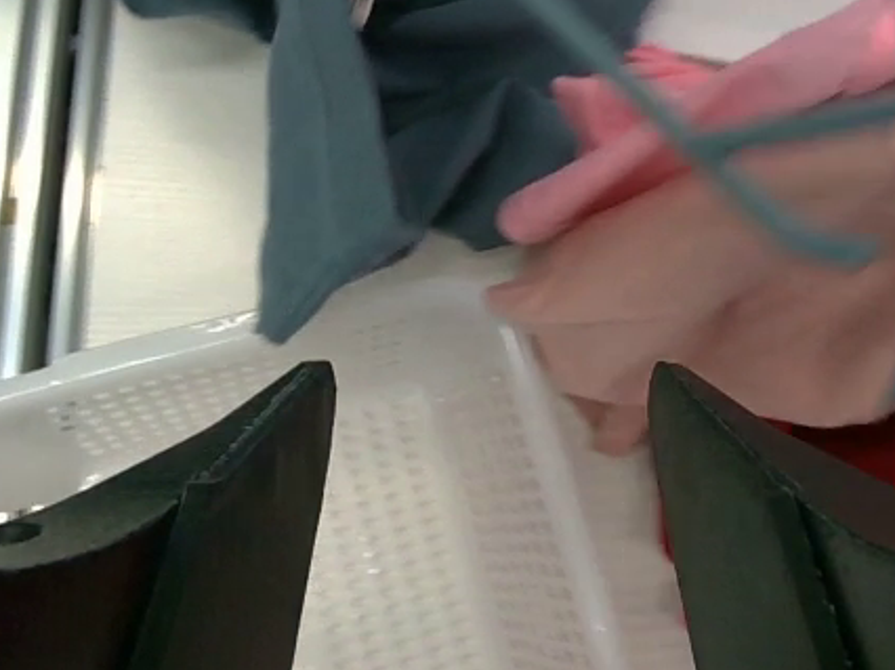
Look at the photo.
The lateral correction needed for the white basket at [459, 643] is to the left.
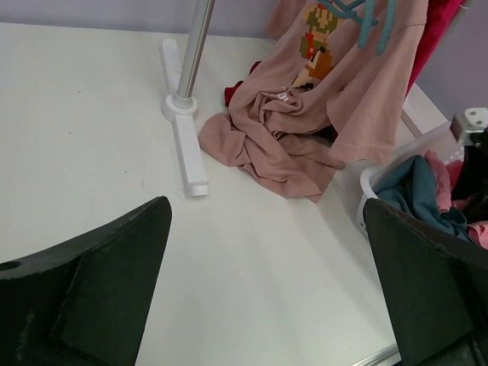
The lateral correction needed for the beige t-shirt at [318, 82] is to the right.
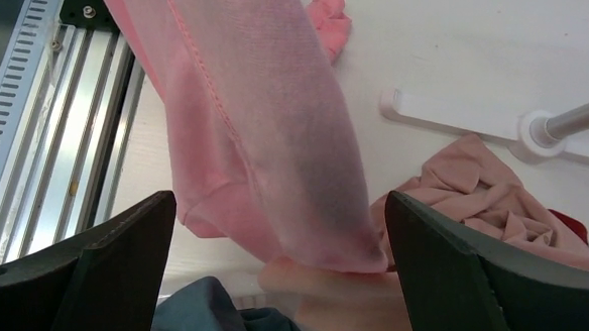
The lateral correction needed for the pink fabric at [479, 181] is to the right.
